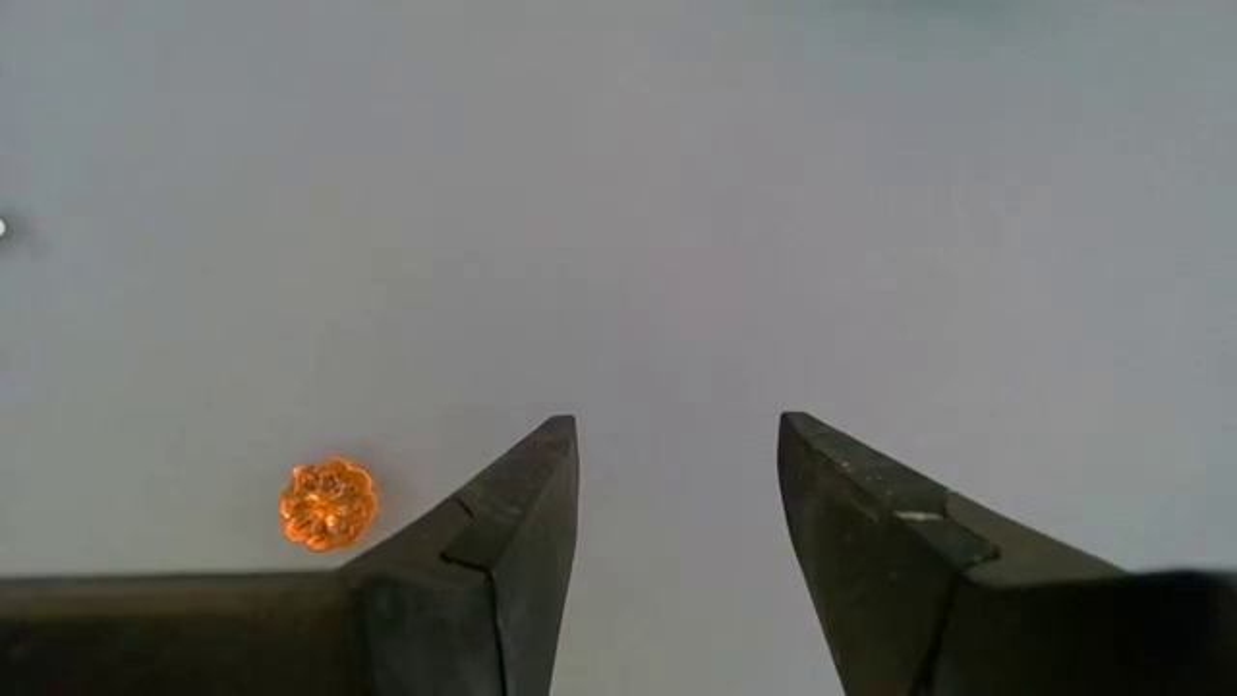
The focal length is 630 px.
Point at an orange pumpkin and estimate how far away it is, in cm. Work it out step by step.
Pixel: (327, 505)
Edge pixels: (319, 462), (336, 549)
Size in pixels = √((336 - 319)² + (549 - 462)²) = 89 px
Real size ≈ 2.3 cm
Distance from the camera = focal length × real size / size in pixels = 630 × 2.3 / 89 = 16.3 cm
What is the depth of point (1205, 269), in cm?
20.0
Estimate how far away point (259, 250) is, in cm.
16.2
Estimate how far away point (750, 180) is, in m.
0.180
